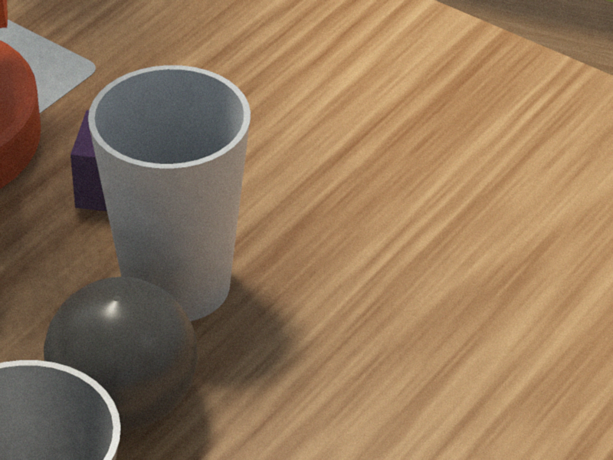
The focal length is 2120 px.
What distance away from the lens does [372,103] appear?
3.924ft

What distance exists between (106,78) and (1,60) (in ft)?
0.23

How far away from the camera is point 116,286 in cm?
98.3

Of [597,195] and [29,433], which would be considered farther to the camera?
[597,195]

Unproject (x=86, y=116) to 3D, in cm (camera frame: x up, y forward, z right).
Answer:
(6.0, 112.7, -11.7)

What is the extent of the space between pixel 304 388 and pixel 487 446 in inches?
3.72

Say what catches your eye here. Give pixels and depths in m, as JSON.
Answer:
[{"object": "cup", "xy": [177, 201], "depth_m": 0.999}]

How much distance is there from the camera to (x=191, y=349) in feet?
3.24

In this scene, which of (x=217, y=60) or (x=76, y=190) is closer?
(x=76, y=190)

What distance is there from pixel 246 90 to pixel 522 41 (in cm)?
16.7

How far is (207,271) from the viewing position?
41.11 inches

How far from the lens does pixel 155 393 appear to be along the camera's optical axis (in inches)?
38.33

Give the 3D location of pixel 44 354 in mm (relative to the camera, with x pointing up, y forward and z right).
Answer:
(-58, 989, -122)

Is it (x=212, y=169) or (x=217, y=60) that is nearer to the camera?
(x=212, y=169)

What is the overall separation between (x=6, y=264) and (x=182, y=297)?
105 mm

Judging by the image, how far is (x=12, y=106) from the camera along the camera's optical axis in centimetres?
113.5

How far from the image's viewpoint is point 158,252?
40.43 inches

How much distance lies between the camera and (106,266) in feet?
3.60
